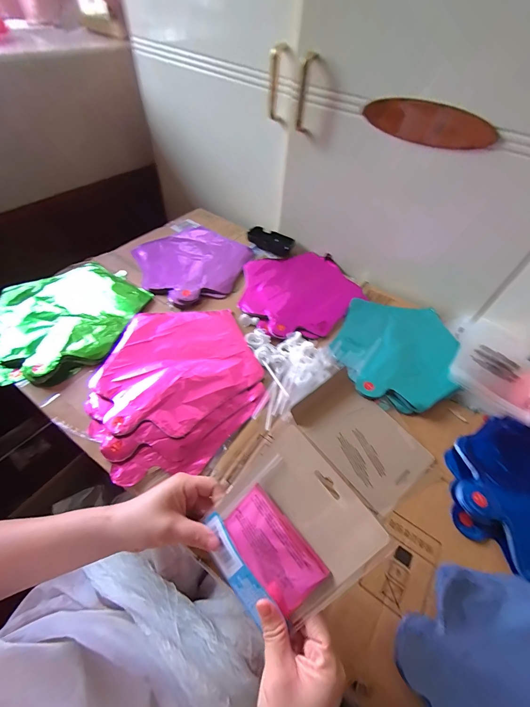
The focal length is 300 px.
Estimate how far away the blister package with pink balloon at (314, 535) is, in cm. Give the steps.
Edges: (246, 465), (348, 587)
Physical span: about 14.0 cm
Span in the image = sqrt((348 - 246)^2 + (587 - 465)^2) = 159 px
Distance = focal length * physical span / span in the image = 300 * 14.0 / 159 = 26.4 cm
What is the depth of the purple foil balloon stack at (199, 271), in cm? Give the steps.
Edges: (142, 286), (252, 250)
Physical span: about 24.2 cm
Span in the image = sqrt((252 - 142)^2 + (286 - 250)^2) = 116 px
Distance = focal length * physical span / span in the image = 300 * 24.2 / 116 = 62.6 cm
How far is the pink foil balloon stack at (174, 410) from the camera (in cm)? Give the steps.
Edges: (88, 396), (263, 396)
Physical span: about 26.2 cm
Span in the image = 263 - 88 = 175 px
Distance = focal length * physical span / span in the image = 300 * 26.2 / 175 = 44.9 cm
